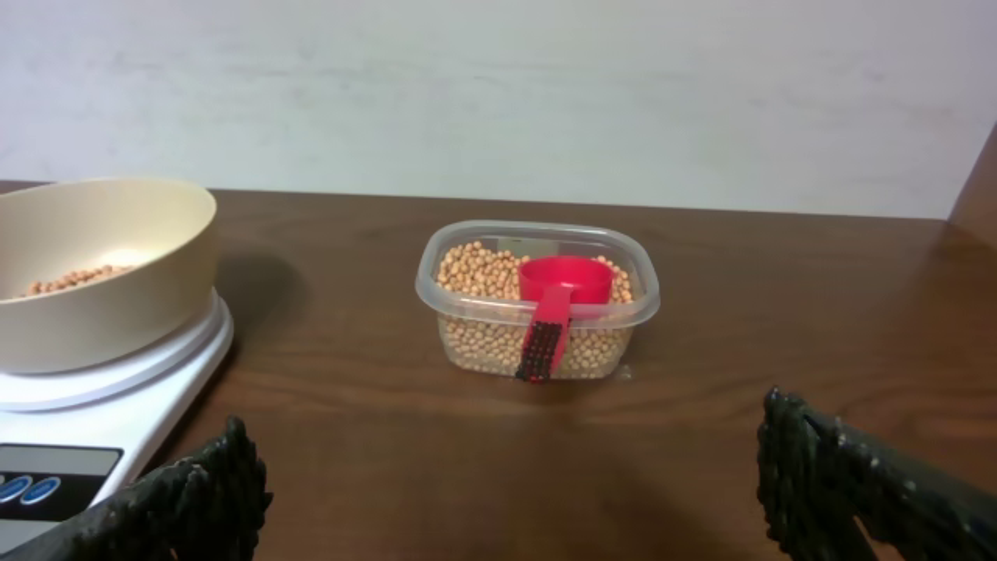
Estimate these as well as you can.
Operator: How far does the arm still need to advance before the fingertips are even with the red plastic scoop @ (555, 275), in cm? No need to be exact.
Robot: 25 cm
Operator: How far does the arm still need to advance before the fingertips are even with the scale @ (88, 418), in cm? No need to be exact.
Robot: 15 cm
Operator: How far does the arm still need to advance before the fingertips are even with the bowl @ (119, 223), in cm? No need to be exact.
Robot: 28 cm
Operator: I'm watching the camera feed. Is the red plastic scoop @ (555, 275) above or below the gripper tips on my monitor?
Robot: Above
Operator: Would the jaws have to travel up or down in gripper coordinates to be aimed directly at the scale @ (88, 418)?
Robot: Down
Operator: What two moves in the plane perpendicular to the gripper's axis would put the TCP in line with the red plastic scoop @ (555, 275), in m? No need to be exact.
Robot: Right 0.04 m, down 0.07 m
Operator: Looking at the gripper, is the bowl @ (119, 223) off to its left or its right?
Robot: Left
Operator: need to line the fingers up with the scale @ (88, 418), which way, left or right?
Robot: Left
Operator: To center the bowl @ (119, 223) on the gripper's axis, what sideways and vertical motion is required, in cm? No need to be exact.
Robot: Left 28 cm, down 5 cm
